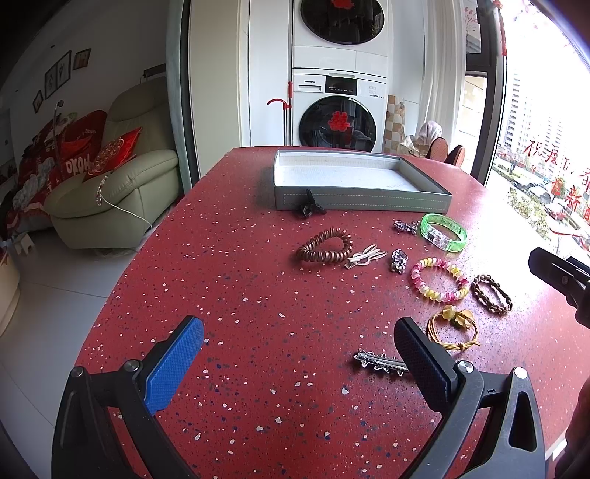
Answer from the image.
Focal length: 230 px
the cream hairpin at (365, 255) or the silver barrette at (379, 362) nearer to camera

the silver barrette

Along the viewing direction, how far away is the point at (450, 348)?

13.6 centimetres

Looking at this photo, is the shallow grey tray at (364, 201) or the point at (165, 423) farther from where the picture was taken?

the shallow grey tray at (364, 201)

Looking at this photo, what's the depth of the black clip at (309, 206)?

29.8 centimetres

Which one is farther, camera-wise: the point at (401, 405) or the point at (314, 99)?

the point at (314, 99)

Depth check: which is nearer the camera, the point at (307, 97) or the point at (446, 167)?

the point at (446, 167)

Quick one: depth of the point at (377, 184)?

39.8 centimetres

